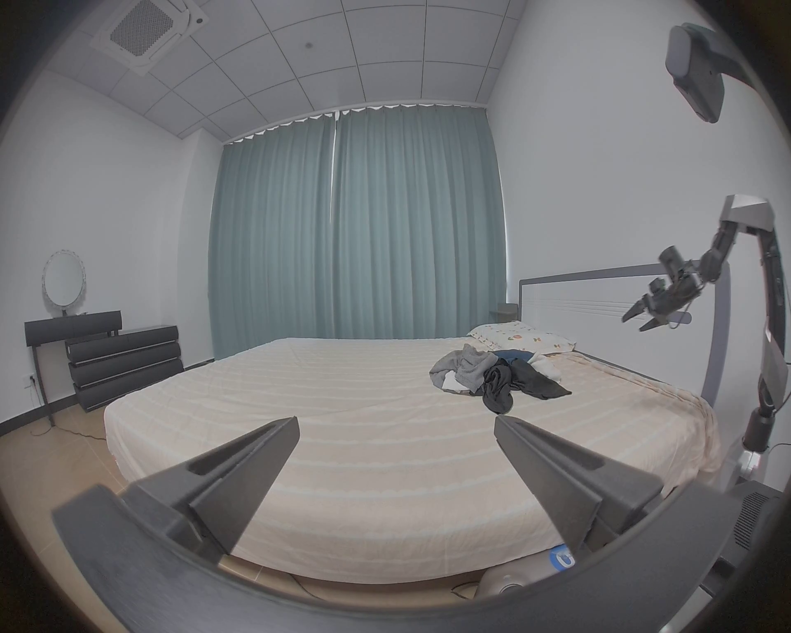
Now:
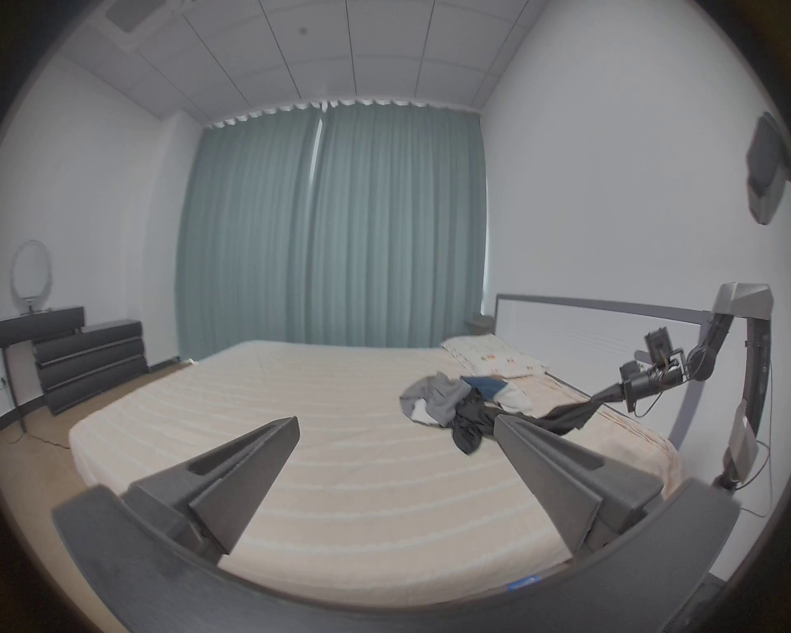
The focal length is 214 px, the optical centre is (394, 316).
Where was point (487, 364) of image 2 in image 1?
[514, 343]
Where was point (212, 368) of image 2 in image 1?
[248, 358]
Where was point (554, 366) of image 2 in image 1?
[581, 342]
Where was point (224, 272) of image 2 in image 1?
[255, 277]
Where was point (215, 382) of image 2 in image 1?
[252, 368]
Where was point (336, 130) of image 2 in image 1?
[350, 136]
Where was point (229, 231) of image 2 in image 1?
[258, 239]
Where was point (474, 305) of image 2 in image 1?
[498, 295]
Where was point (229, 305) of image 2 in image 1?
[261, 308]
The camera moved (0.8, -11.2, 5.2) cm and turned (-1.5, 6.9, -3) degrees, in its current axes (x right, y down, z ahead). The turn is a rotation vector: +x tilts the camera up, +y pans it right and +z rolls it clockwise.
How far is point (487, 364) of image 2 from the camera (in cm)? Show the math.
In image 1: (514, 343)
Lens distortion: too large to triangulate
Estimated depth ≈ 107.2 cm
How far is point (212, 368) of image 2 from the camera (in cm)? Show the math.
In image 1: (248, 358)
Lens distortion: too large to triangulate
Estimated depth ≈ 91.5 cm
